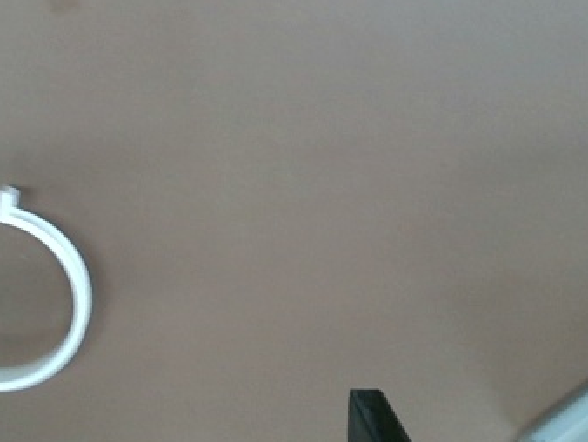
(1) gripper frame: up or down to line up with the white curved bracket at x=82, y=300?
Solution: Down
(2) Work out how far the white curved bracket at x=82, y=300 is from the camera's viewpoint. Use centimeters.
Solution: About 57.4 cm
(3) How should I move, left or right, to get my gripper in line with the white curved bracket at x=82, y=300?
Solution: Left
